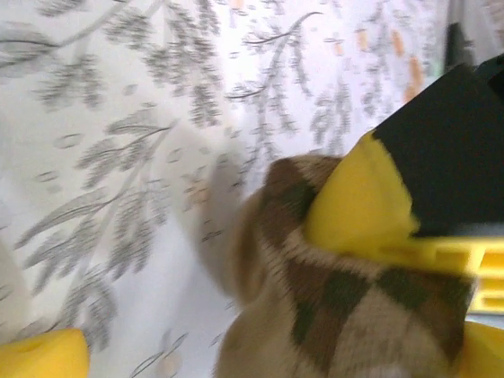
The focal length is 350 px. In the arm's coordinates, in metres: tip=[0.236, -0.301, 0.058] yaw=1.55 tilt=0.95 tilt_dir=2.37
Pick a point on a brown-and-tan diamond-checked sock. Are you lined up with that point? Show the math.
Brown-and-tan diamond-checked sock: at (343, 343)
Where the gripper would land if lowered vertically: (262, 344)
Error right in the picture ~ 0.004 m
Error up in the picture ~ 0.002 m
Picture right, in the arm's axes = (cos(yaw), sin(yaw)) = (cos(1.55), sin(1.55)) = (0.021, 1.000)
Picture up, in the arm's axes = (-sin(yaw), cos(yaw)) = (-1.000, 0.021)
Move = error right * picture right + error up * picture up = 0.004 * (0.021, 1.000) + 0.002 * (-1.000, 0.021) = (-0.002, 0.004) m
Goal = tip + move = (0.236, -0.301) + (-0.002, 0.004) = (0.234, -0.297) m
Length of the move = sqrt((-0.002)**2 + 0.004**2) = 0.004 m
Lined up (within 0.02 m)? 0.004 < 0.02, so yes
